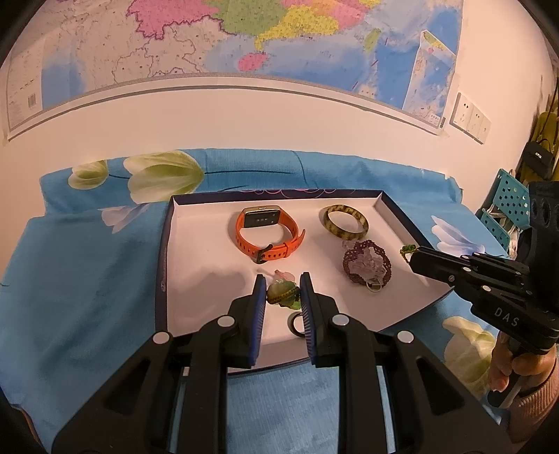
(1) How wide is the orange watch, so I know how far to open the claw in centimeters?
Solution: 6.7 cm.
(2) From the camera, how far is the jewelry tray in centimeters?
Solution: 18.7 cm.
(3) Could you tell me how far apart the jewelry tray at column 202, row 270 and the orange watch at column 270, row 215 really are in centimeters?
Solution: 9.5 cm.
